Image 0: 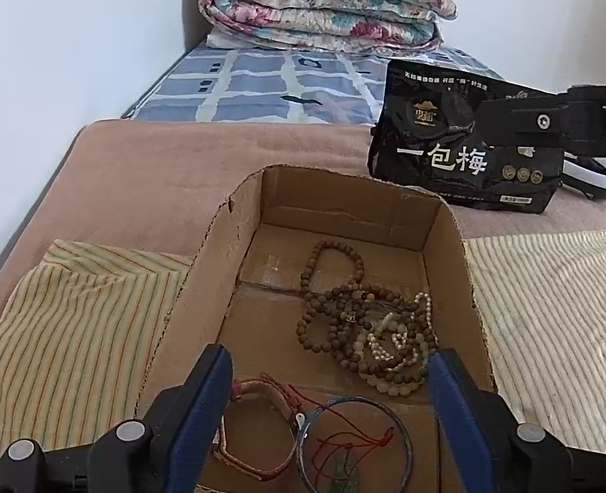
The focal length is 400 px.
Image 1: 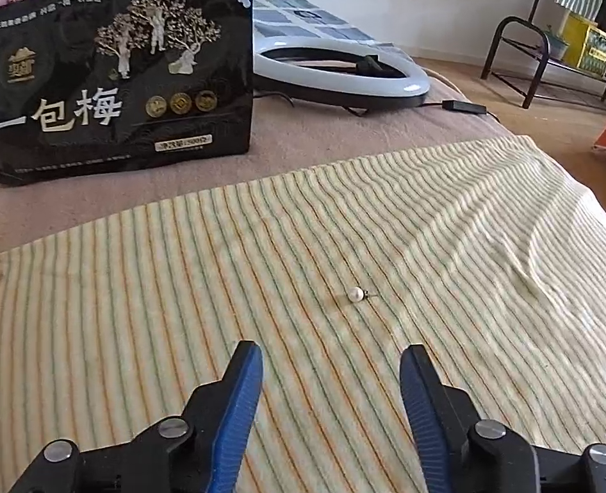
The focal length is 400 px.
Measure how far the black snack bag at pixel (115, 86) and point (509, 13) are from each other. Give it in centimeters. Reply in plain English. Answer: Straight-line distance, the black snack bag at pixel (115, 86) to point (509, 13): 226.1 centimeters.
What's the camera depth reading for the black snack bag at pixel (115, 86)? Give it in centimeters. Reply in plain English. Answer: The estimated depth of the black snack bag at pixel (115, 86) from the camera is 26.3 centimeters.
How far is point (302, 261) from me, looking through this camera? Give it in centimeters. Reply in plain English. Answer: The distance between the camera and point (302, 261) comes out to 24.3 centimeters.
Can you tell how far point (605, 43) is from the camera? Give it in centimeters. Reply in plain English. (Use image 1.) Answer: Measured from the camera, point (605, 43) is 145.0 centimeters away.
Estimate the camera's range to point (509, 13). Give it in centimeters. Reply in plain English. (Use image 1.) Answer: The distance from the camera to point (509, 13) is 170.1 centimeters.
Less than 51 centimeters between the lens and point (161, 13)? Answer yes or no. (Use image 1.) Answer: Yes.
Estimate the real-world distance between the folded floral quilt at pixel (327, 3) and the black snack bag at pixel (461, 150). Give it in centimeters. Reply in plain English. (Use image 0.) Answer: As the crow flies, the folded floral quilt at pixel (327, 3) to the black snack bag at pixel (461, 150) is 80.9 centimeters.
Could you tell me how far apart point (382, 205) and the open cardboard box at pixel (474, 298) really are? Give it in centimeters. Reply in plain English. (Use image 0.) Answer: The open cardboard box at pixel (474, 298) lies at a distance from point (382, 205) of about 13.1 centimeters.
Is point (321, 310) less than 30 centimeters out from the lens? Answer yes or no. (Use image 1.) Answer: Yes.
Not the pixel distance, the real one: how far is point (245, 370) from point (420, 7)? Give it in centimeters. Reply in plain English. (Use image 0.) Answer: From point (245, 370) to point (420, 7) it is 111.9 centimeters.
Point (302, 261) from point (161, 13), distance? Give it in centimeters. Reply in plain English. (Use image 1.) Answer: The vector from point (302, 261) to point (161, 13) has a length of 21.3 centimeters.
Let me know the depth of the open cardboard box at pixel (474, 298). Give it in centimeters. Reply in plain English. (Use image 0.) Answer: Measured from the camera, the open cardboard box at pixel (474, 298) is 23.6 centimeters away.
